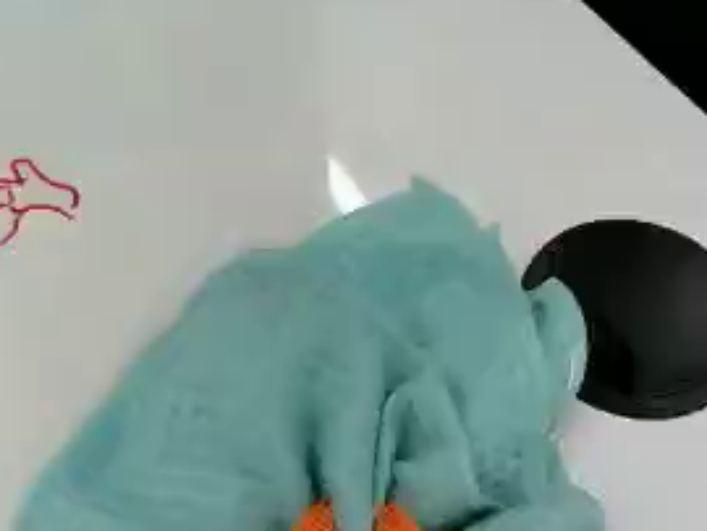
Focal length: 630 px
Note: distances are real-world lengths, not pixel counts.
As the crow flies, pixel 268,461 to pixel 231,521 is 2.0 cm.
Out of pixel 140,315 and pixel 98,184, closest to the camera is pixel 140,315.
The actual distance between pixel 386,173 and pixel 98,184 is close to 12.7 cm.
